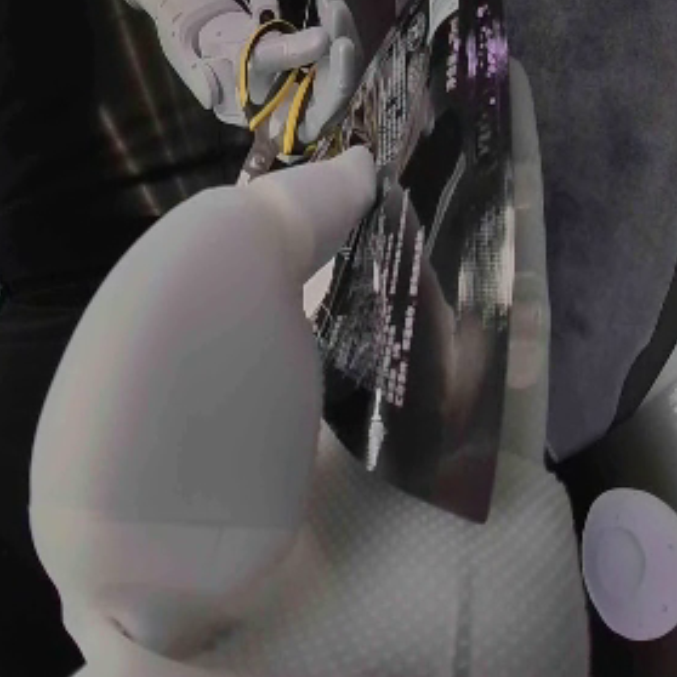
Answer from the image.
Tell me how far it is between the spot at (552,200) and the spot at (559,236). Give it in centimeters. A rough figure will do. roughly 2 cm
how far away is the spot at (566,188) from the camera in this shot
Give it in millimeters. roughly 168 mm
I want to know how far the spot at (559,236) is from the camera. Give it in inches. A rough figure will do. roughly 7 in
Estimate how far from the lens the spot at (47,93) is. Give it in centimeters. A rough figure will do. roughly 75 cm
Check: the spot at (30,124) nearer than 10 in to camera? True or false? false
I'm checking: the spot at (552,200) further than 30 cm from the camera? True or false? false
